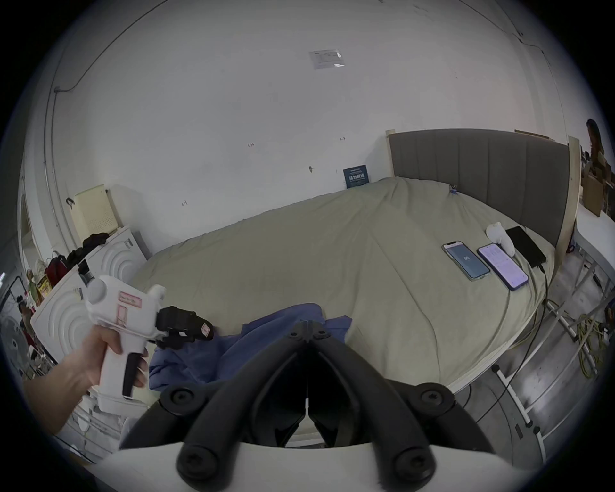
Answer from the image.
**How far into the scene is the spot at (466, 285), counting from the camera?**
28.9 cm

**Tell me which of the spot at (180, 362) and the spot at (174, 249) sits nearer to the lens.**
The spot at (180, 362)

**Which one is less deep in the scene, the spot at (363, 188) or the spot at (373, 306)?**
The spot at (373, 306)

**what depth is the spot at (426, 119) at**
105.7 cm

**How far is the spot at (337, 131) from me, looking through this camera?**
109.6 cm

